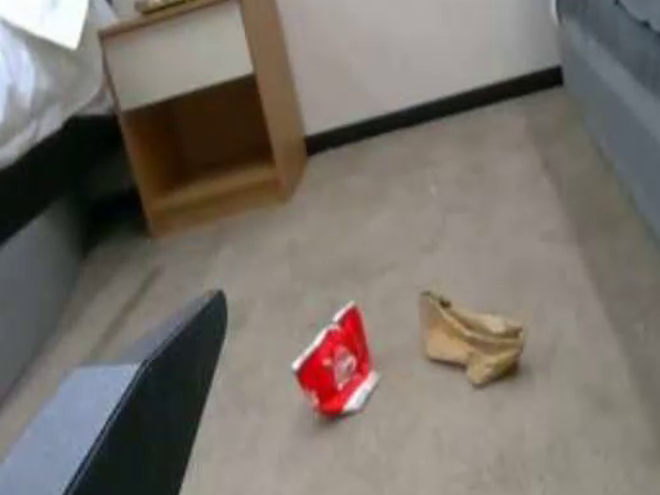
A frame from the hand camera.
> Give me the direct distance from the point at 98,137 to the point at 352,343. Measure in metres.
1.1 metres
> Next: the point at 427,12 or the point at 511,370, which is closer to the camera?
the point at 511,370
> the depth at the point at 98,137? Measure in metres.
1.8 metres
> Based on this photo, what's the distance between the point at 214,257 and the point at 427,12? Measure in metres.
0.8 metres
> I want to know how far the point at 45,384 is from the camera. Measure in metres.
1.3 metres
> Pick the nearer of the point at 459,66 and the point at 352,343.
the point at 352,343
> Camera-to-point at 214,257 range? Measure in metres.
1.6 metres
